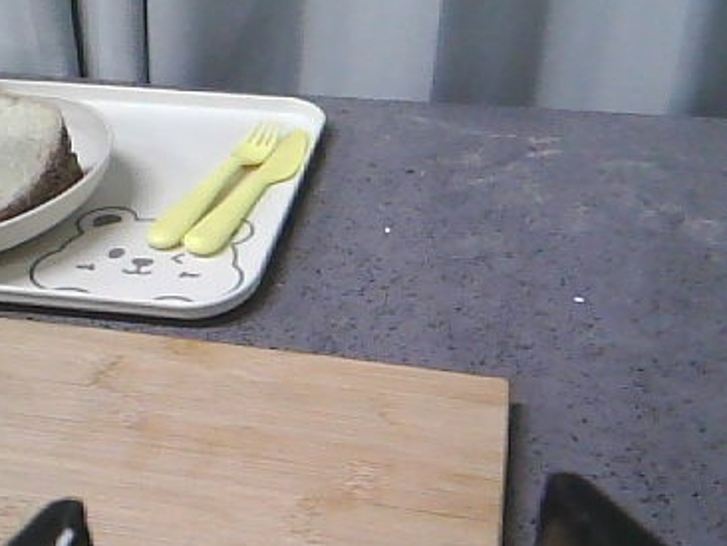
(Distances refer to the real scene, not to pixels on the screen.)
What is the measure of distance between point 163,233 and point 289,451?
0.20 meters

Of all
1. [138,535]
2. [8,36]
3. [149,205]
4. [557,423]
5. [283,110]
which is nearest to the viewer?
[138,535]

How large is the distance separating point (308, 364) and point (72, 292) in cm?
13.8

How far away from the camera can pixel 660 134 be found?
680 millimetres

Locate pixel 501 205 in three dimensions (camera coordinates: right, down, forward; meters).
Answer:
(0.082, -0.040, 0.591)

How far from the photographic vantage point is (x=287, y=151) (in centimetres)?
62.9

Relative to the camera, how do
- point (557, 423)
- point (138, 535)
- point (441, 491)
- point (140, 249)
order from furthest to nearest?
point (140, 249)
point (557, 423)
point (441, 491)
point (138, 535)

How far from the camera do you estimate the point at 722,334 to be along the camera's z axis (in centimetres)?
48.1

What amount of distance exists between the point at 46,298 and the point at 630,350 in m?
0.28

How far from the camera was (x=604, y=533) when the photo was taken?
0.10 metres

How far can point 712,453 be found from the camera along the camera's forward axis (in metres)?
0.41

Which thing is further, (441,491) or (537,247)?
(537,247)

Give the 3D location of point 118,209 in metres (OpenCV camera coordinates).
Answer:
(-0.145, -0.038, 0.570)

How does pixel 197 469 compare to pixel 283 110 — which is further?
pixel 283 110

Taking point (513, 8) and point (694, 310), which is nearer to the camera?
point (694, 310)

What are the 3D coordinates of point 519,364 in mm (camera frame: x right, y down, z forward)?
(72, 42, 458)

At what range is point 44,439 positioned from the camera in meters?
0.38

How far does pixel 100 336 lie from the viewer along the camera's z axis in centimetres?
43.9

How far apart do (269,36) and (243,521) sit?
1.622ft

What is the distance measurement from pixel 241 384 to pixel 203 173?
0.23 metres

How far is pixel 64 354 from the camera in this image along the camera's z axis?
427 mm

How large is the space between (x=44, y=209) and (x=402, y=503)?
25.9 cm

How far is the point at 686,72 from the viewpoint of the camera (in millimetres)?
711
